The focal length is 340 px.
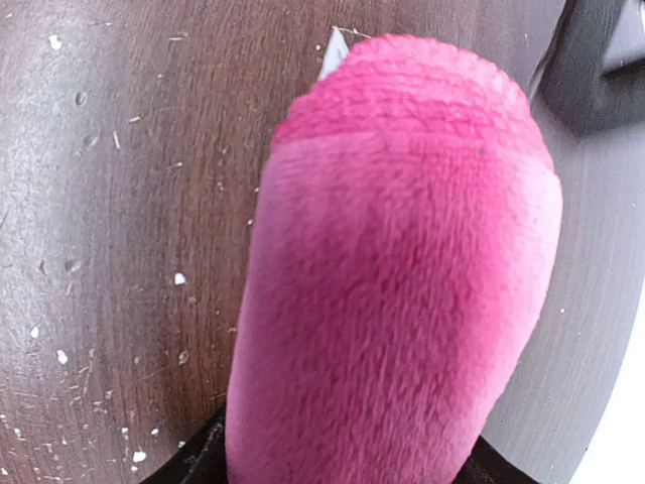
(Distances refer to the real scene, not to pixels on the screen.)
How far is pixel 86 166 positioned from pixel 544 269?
103mm

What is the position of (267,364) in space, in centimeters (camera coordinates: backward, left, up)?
(-5.7, 1.1, -2.2)

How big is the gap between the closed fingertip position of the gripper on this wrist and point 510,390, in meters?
0.123

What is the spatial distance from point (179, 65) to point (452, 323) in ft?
0.276

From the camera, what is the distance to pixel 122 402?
0.253ft

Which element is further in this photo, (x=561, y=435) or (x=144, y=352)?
(x=561, y=435)

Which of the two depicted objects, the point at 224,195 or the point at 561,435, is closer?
the point at 224,195

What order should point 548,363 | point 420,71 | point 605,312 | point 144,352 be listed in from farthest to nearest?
point 605,312 > point 548,363 > point 144,352 > point 420,71

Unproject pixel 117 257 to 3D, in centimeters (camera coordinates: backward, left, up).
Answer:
(-7.4, 5.2, -0.4)

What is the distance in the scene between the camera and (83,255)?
0.070 meters

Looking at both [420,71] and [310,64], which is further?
[310,64]

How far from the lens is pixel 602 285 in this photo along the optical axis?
204 mm

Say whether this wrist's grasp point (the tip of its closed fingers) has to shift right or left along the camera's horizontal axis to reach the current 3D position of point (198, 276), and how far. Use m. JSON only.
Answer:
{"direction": "left", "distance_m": 0.035}

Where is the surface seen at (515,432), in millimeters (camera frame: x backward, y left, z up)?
(-175, -122, -125)

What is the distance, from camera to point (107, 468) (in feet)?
0.249

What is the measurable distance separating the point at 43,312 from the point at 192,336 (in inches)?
1.67

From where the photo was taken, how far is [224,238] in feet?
0.278

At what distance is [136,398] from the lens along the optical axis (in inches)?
3.11

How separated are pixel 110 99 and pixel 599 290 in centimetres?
30.2

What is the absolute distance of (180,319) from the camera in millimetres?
83

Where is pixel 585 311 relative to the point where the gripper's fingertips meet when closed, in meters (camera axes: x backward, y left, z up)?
(-0.100, -0.182, 0.004)

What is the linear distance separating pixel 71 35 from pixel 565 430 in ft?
1.340

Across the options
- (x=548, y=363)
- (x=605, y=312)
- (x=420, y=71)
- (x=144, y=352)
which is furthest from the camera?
(x=605, y=312)

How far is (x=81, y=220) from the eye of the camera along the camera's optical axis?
0.224ft

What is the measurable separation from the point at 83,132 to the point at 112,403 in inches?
2.88

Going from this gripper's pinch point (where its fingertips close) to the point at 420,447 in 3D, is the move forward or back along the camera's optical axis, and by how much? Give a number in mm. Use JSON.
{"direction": "back", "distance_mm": 40}

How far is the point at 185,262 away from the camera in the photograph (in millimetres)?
81
